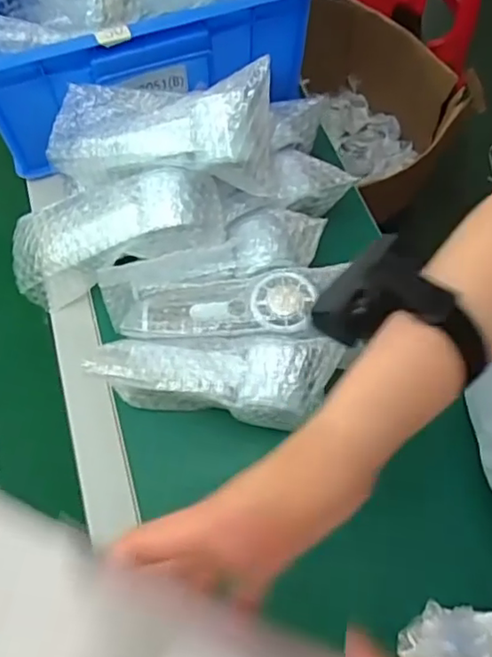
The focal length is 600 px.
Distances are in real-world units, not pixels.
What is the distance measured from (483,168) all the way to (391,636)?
1.41 m

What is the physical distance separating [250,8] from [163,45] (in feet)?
0.30

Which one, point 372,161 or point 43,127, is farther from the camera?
point 372,161

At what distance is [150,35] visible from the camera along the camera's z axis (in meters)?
0.52

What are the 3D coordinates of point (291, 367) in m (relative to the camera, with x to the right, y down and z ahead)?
(0.035, 0.029, 0.482)

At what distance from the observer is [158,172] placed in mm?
511

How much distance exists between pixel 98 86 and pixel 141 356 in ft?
0.84

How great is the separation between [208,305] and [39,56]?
270 mm

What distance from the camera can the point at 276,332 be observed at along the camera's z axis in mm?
507

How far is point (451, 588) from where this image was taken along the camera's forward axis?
1.784 feet

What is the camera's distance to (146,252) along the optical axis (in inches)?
20.96

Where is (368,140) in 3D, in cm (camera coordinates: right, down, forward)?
(29.1, -45.2, 142.7)

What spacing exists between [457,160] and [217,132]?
133.2cm

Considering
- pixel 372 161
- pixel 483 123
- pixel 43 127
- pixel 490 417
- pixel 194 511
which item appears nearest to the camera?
pixel 194 511

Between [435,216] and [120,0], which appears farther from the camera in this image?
[435,216]

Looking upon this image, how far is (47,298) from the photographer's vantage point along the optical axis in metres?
0.56

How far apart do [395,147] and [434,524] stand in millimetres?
1053

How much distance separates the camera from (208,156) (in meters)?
0.49

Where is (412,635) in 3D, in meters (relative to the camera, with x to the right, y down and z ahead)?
(0.118, 0.217, 0.469)

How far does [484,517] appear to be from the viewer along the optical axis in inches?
21.80

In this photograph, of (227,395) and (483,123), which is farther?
(483,123)

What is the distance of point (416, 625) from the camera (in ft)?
1.55

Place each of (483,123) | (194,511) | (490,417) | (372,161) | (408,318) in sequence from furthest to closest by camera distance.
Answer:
1. (483,123)
2. (372,161)
3. (490,417)
4. (408,318)
5. (194,511)
